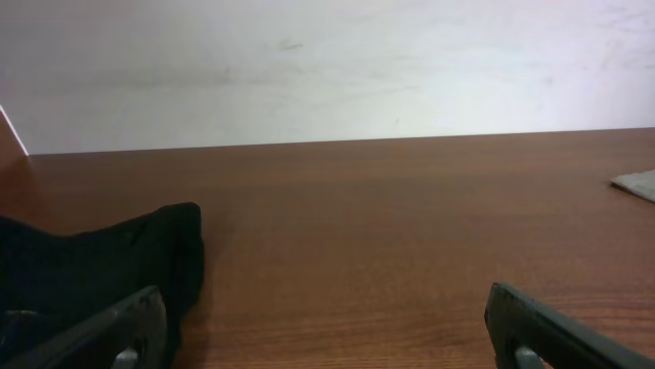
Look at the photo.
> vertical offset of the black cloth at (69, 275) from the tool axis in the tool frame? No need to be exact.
down by 14 centimetres
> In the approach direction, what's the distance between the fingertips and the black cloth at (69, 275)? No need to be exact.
roughly 17 centimetres
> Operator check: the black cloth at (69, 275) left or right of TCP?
left
